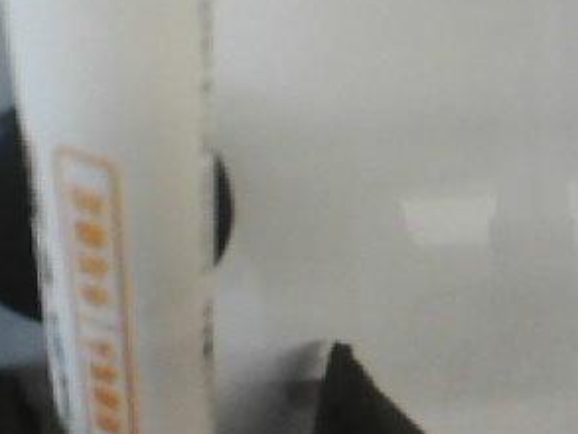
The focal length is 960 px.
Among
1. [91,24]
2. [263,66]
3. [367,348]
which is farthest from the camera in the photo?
[367,348]

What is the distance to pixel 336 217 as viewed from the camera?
11.2 cm

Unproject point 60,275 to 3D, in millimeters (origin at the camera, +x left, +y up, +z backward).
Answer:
(20, -5, -83)

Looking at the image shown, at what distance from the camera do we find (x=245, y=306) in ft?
0.381

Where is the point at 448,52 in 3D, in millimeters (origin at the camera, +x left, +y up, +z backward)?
(-16, 17, -102)

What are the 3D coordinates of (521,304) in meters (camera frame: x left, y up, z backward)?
(-0.029, -0.011, -0.126)

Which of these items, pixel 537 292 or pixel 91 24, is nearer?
pixel 91 24

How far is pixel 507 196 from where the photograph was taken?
0.115 m

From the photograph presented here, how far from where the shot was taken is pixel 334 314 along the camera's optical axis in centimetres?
12.0

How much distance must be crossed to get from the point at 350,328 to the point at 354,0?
4.3 cm

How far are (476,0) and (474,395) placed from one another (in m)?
0.058

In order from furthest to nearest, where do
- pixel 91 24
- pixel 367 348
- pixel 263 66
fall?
pixel 367 348, pixel 263 66, pixel 91 24

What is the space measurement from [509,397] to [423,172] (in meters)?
0.041

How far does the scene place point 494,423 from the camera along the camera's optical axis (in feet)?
0.455

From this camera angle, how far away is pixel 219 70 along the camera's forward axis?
0.098m

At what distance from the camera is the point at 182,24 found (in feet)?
0.237

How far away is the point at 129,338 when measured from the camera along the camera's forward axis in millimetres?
85

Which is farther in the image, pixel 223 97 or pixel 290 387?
pixel 290 387

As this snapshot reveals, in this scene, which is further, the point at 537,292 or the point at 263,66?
the point at 537,292

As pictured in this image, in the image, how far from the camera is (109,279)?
8.1 centimetres

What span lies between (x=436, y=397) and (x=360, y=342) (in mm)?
17
